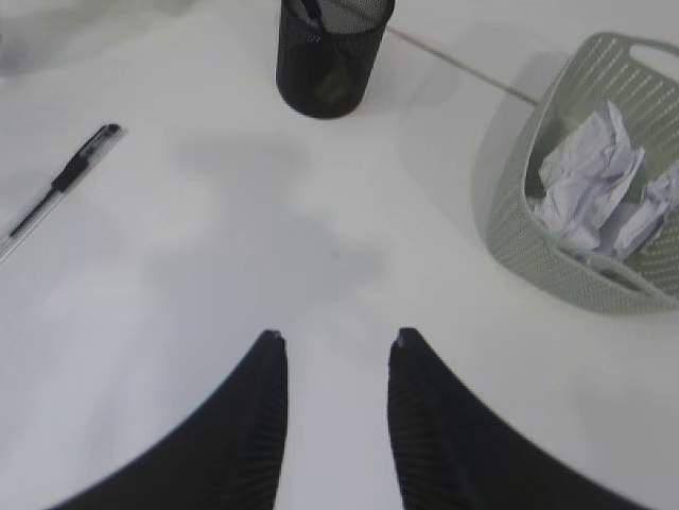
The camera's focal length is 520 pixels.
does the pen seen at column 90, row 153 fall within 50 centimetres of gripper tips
Yes.
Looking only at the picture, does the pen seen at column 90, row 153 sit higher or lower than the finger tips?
Higher.
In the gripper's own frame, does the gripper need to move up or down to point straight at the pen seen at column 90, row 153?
Down.
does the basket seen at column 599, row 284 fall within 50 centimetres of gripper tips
Yes.
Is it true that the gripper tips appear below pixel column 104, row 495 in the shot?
No.
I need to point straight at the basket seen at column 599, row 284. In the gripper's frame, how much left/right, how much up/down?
17.9 centimetres right; 10.1 centimetres down.
